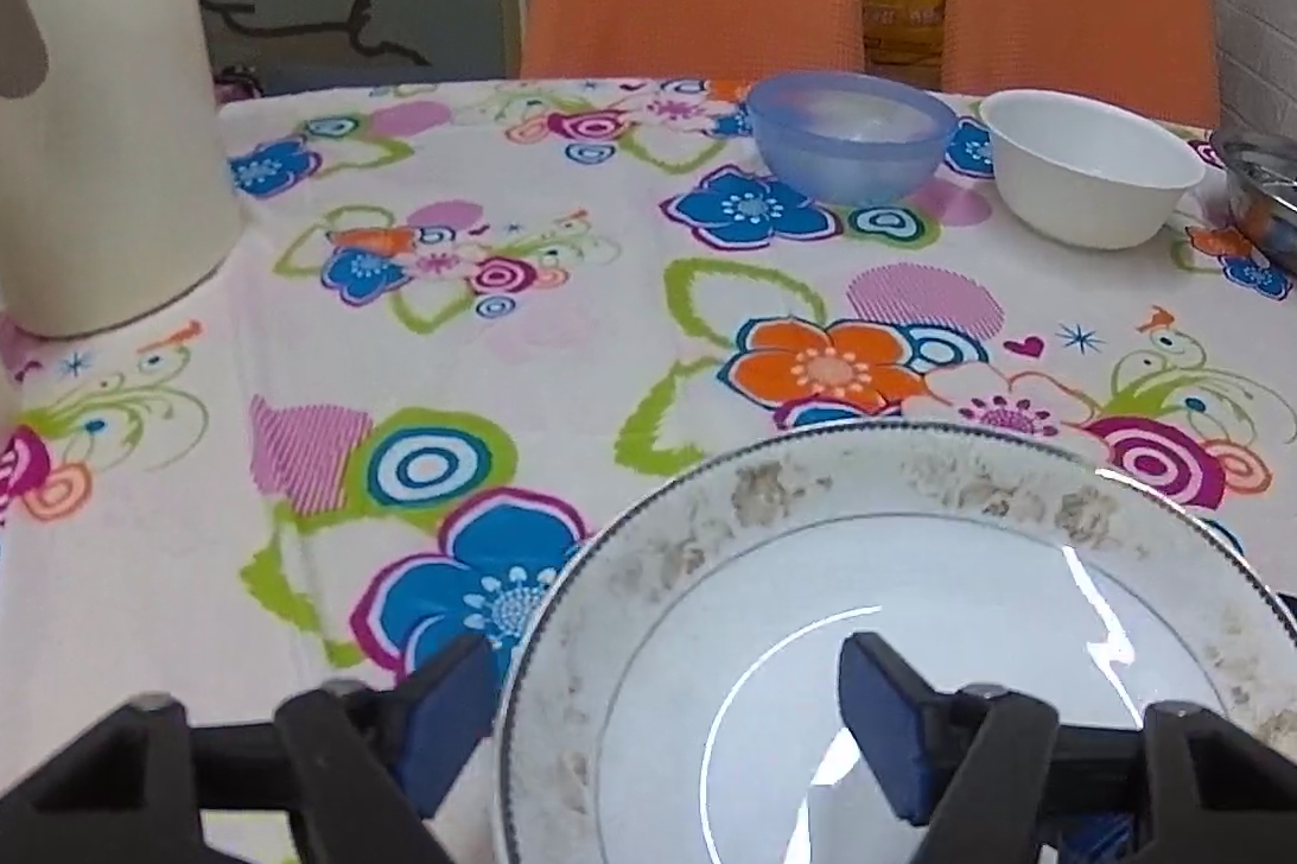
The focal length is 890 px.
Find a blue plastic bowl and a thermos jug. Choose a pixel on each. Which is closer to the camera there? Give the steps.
Blue plastic bowl: at (843, 151), depth ≈ 35.6 cm
Thermos jug: at (69, 48), depth ≈ 24.3 cm
Compare the depths: 24.3 < 35.6
Answer: thermos jug
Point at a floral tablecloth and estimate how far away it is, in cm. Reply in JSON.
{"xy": [544, 309], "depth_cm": 32.7}
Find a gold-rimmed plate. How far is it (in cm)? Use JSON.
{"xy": [914, 595], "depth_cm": 20.1}
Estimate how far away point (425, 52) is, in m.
1.408
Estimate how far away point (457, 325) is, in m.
0.318
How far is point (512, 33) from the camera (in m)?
1.358
